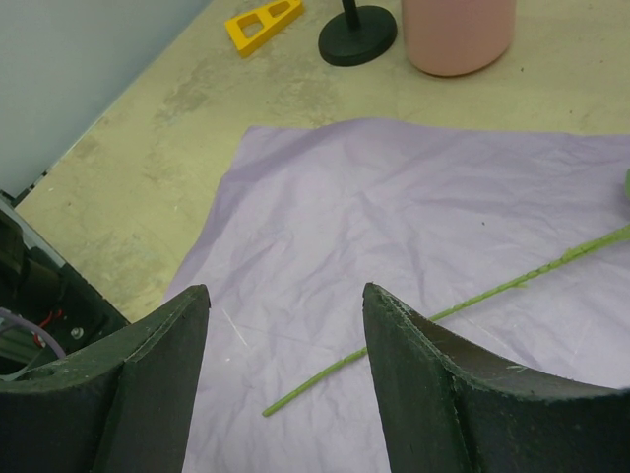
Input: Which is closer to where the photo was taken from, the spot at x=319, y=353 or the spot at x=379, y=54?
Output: The spot at x=319, y=353.
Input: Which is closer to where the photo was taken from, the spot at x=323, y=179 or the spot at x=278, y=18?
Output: The spot at x=323, y=179.
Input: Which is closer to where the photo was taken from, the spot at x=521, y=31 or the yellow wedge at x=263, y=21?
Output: The spot at x=521, y=31.
